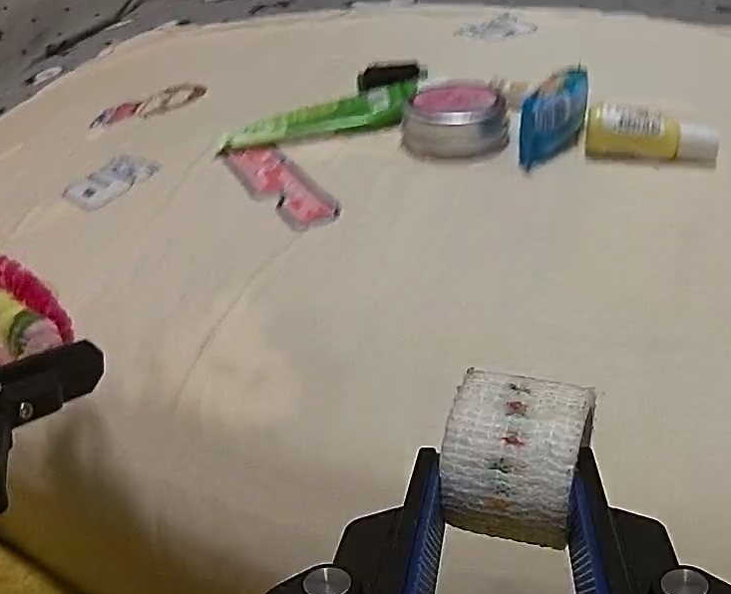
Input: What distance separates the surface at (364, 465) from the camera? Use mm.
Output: Maybe 204 millimetres.
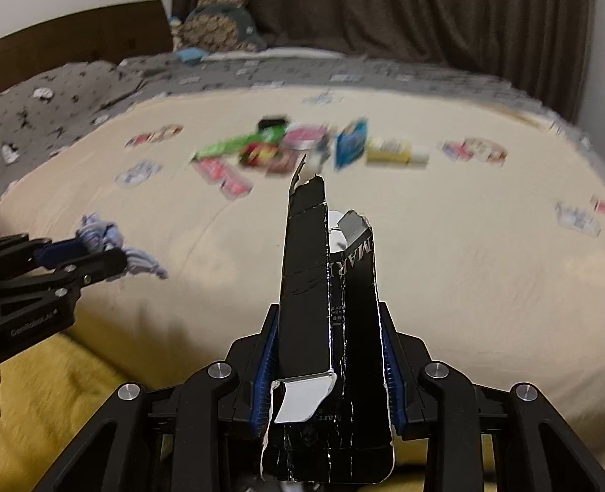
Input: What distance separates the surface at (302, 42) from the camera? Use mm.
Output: Maybe 1504 millimetres.
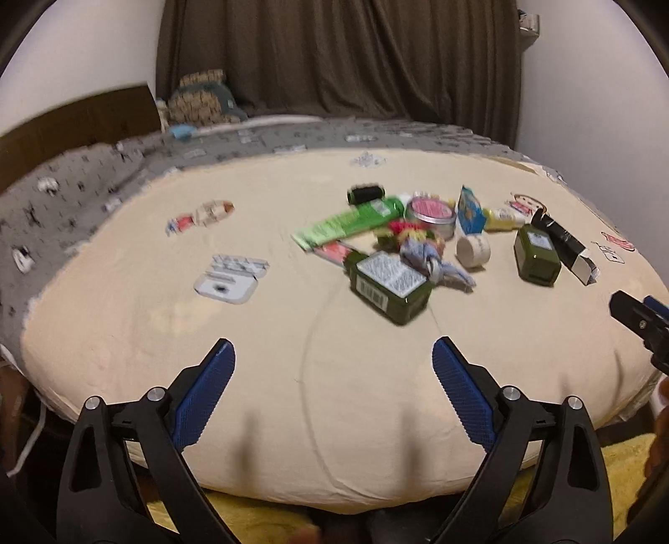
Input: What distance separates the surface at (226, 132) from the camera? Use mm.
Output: Maybe 1109 millimetres.
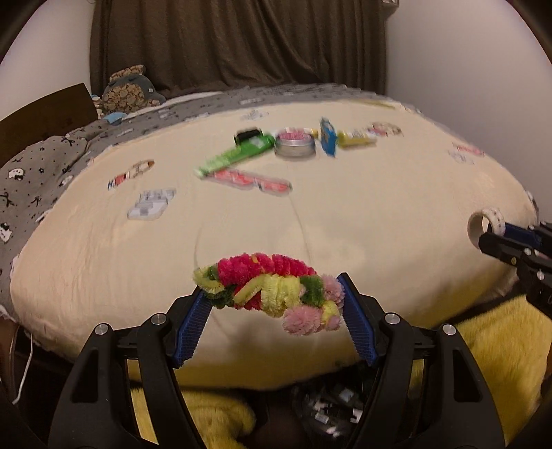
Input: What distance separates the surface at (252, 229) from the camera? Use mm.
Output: Maybe 212 millimetres.
